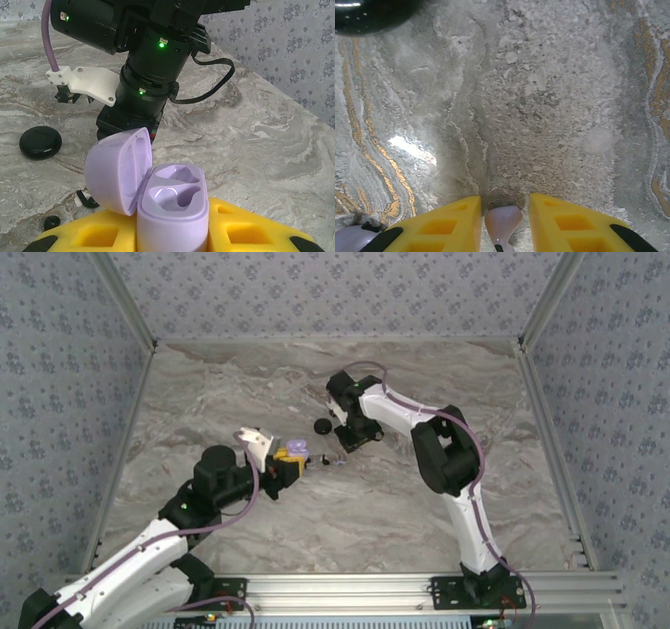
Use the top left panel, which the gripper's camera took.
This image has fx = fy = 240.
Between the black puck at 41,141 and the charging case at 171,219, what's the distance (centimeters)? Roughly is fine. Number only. 29
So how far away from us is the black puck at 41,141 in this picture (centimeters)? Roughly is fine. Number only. 30
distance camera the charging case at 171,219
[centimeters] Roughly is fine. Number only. 6
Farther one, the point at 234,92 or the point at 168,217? point at 234,92
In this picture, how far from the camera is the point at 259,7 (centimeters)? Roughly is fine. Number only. 69
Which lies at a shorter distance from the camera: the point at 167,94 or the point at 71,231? point at 71,231
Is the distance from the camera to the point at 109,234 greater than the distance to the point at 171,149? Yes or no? No
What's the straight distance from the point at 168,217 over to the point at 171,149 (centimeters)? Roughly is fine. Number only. 33
